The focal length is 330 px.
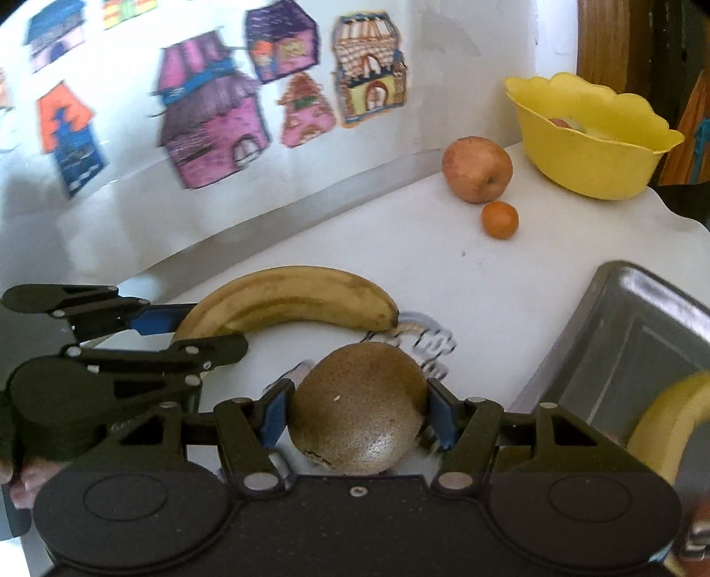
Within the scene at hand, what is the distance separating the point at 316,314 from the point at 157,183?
0.146m

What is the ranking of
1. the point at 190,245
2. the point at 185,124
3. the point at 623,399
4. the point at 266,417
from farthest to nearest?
the point at 190,245
the point at 185,124
the point at 623,399
the point at 266,417

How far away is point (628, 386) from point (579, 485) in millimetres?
162

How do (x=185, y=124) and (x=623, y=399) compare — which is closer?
(x=623, y=399)

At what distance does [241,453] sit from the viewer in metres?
0.064

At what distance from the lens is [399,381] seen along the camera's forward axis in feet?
0.376

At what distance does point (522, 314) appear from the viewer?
20.1 cm

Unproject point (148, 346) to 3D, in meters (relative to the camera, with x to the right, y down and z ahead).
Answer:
(-0.157, 0.030, 0.212)

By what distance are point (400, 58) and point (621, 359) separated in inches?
11.70

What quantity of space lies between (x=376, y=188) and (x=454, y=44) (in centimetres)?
18.7

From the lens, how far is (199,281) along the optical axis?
0.831 ft

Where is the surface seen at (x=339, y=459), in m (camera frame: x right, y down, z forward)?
(-0.007, 0.053, 0.107)

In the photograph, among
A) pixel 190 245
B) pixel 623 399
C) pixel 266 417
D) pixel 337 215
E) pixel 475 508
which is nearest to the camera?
pixel 475 508

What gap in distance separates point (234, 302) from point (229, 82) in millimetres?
151

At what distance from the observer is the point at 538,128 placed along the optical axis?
25.8cm

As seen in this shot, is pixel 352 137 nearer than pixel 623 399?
No

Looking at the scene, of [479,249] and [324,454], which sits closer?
[324,454]

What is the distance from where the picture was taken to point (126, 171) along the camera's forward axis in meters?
0.170

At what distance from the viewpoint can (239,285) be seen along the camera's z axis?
19.7 centimetres

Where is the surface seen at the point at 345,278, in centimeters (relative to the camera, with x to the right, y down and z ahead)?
(-0.8, -1.7, 19.7)

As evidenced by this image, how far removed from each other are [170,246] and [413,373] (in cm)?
19.5

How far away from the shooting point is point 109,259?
0.617 ft

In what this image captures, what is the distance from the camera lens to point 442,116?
0.304m
